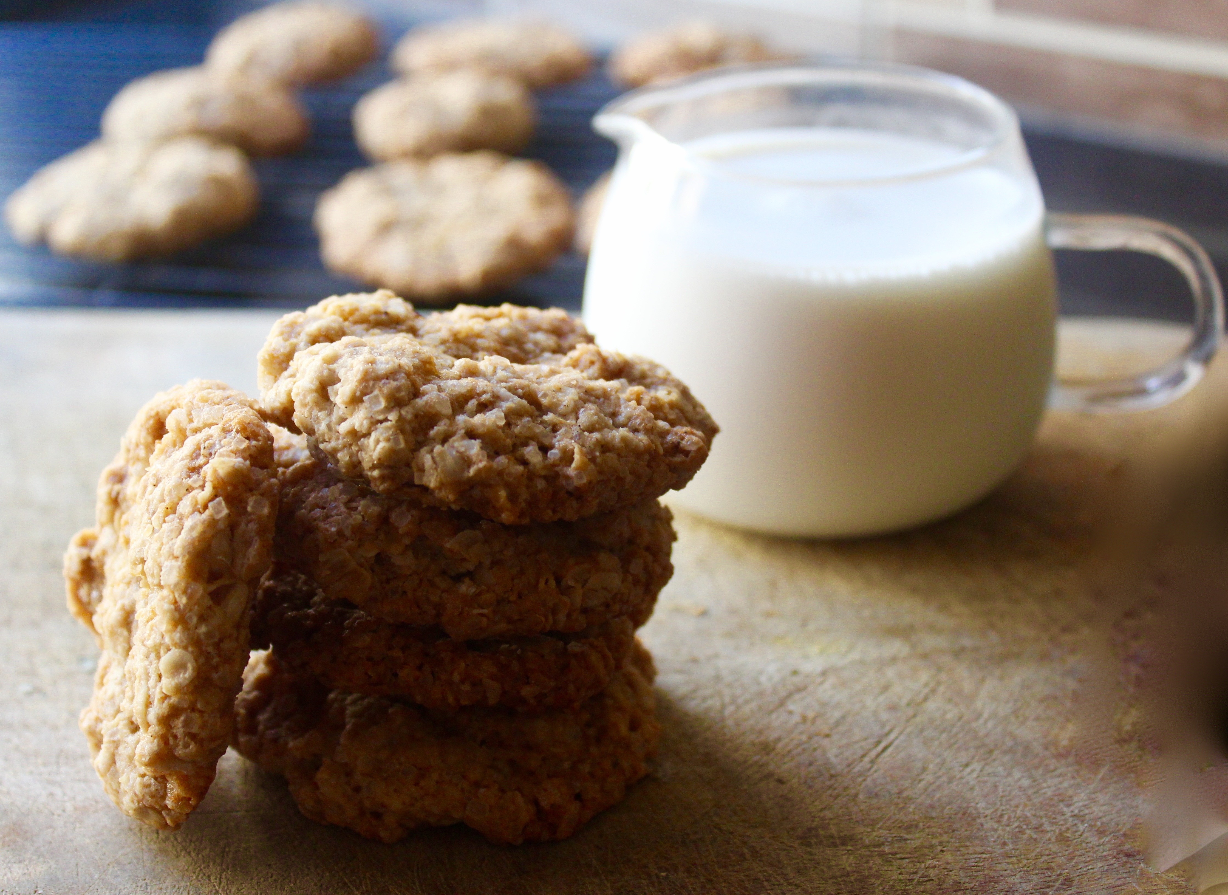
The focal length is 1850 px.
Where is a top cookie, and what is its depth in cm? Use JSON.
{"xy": [481, 410], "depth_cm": 27.3}
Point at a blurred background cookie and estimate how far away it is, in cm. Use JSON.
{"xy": [445, 222], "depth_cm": 55.1}
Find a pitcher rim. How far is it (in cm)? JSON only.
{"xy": [798, 79], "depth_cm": 37.6}
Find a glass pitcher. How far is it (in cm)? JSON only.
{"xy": [854, 289], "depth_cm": 33.1}
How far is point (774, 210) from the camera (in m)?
0.340
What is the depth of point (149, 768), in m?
0.271
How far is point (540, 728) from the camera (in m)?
0.294
